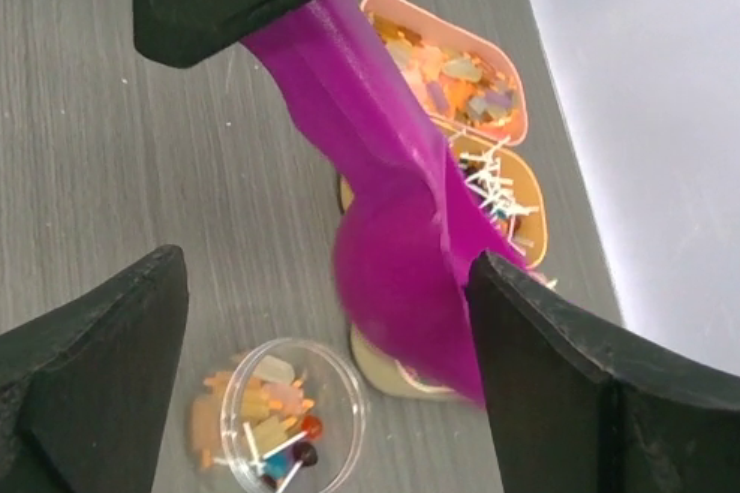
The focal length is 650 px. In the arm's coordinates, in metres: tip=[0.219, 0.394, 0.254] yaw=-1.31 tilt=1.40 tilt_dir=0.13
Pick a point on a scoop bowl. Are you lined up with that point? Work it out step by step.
Scoop bowl: at (408, 270)
Spot straight below the gripper: (41, 402)
Error right in the image: about 0.021 m
Error up in the image: about 0.003 m
Image right, in the arm's axes = (cos(yaw), sin(yaw)) = (cos(-1.31), sin(-1.31)) = (0.258, -0.966)
Image up, in the arm's axes = (-sin(yaw), cos(yaw)) = (0.966, 0.258)
Move = error right * image right + error up * image up = 0.021 * (0.258, -0.966) + 0.003 * (0.966, 0.258) = (0.008, -0.020) m
Target = tip + move = (0.219, 0.394) + (0.008, -0.020) = (0.227, 0.374) m
Length of the move = sqrt(0.008^2 + (-0.020)^2) = 0.022 m
Lined up (within 0.02 m)? 0.022 >= 0.02, so no
